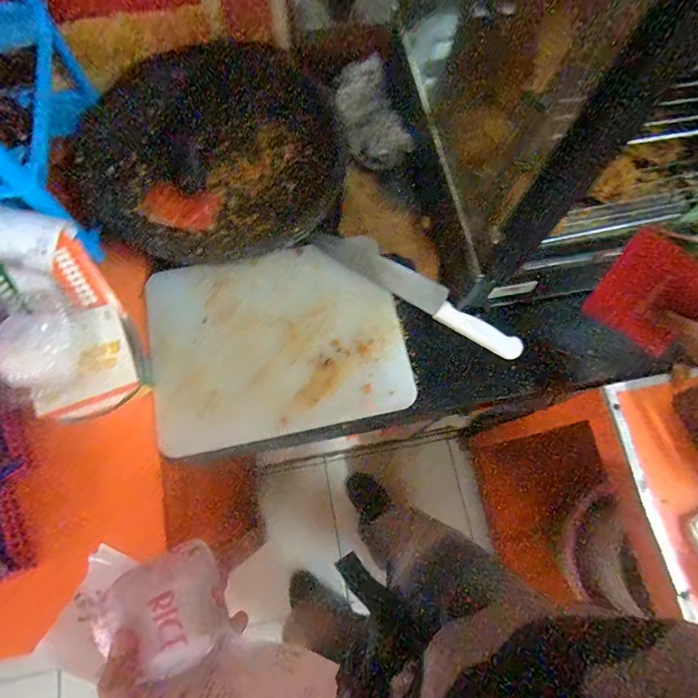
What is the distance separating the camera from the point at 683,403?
0.60 meters

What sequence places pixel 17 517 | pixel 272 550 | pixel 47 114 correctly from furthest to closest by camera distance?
pixel 272 550, pixel 47 114, pixel 17 517

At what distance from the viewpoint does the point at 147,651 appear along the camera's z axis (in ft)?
0.89

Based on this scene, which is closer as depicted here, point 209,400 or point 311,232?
point 209,400

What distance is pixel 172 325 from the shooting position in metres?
0.63

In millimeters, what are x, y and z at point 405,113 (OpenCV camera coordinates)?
(90, -378, 689)

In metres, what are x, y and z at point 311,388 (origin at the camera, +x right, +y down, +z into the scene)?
(-0.053, 0.056, 0.607)

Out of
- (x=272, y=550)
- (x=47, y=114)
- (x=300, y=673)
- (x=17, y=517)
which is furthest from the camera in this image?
(x=272, y=550)

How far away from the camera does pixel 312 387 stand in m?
0.61

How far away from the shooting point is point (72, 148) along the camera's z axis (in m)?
0.65

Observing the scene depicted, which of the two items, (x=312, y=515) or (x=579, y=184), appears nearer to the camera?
(x=579, y=184)

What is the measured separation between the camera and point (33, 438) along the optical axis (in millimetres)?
594

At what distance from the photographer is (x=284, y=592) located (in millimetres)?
1208

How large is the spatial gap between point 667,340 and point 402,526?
0.66m

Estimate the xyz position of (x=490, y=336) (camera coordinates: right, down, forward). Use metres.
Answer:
(0.209, -0.019, 0.632)

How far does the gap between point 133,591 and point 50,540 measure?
0.41 meters

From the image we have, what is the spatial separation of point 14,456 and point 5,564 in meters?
0.13

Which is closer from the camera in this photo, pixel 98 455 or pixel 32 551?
pixel 32 551

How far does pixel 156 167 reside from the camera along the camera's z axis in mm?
682

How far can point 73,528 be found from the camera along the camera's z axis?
605 mm

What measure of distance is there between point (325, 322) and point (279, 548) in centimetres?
87.5

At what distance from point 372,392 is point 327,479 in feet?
2.68

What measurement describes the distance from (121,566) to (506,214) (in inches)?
24.59
